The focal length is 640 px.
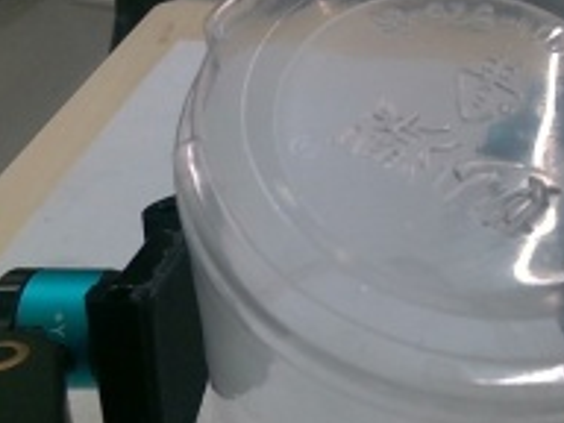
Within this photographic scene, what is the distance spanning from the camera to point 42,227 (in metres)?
0.493

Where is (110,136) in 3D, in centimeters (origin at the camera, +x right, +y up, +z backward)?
(-14.7, 6.4, -56.8)

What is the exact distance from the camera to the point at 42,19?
2140mm

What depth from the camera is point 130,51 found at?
0.697 metres

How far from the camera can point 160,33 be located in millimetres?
719

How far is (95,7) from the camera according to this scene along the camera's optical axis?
217.2 centimetres

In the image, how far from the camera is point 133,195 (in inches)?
20.10

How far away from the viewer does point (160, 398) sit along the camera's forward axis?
0.083 metres

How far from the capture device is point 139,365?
0.264 ft

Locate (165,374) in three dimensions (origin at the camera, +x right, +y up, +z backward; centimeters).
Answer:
(-1.5, -2.1, -8.3)

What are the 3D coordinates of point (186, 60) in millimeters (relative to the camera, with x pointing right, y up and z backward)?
(-93, 150, -647)

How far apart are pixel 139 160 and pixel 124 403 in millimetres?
474

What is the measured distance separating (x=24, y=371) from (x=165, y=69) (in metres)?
0.596

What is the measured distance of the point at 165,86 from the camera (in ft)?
2.020
